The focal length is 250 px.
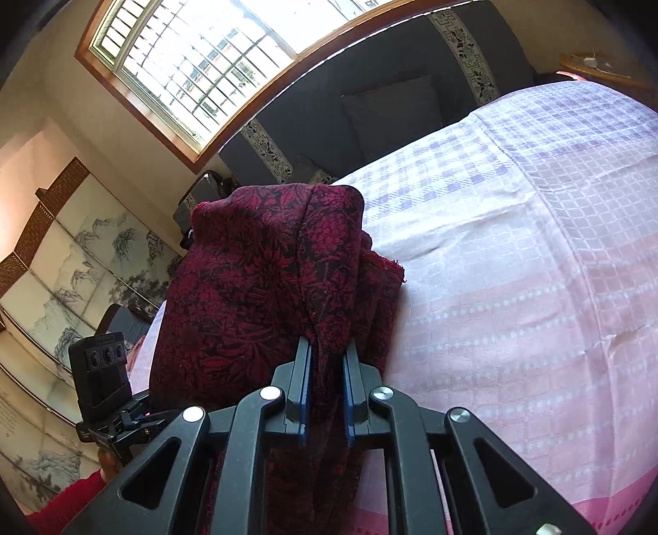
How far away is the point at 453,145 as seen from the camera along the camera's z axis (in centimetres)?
23.4

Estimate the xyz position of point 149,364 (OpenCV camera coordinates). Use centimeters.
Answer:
(-43.3, 20.6, 47.9)

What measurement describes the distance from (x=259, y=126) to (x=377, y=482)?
1.347 meters

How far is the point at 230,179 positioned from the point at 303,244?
1.570m

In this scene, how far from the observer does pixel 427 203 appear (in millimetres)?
207

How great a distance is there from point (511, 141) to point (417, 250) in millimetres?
162

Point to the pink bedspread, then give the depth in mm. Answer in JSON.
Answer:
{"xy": [514, 309], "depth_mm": 115}

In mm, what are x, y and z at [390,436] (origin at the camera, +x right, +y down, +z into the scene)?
(18, 46, 62)

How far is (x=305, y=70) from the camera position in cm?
91.6

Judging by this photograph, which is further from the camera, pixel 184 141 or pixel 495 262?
pixel 184 141

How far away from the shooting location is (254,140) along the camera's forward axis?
111.6cm

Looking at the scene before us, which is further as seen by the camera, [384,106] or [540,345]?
[384,106]

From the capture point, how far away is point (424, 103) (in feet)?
2.370

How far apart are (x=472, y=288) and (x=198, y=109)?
1.957 metres

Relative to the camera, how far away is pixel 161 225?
181.6 cm

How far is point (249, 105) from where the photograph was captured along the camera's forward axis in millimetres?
1098

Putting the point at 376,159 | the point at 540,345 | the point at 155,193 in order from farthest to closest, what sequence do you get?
the point at 155,193, the point at 376,159, the point at 540,345

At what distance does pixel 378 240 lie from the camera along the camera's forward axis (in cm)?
22.1
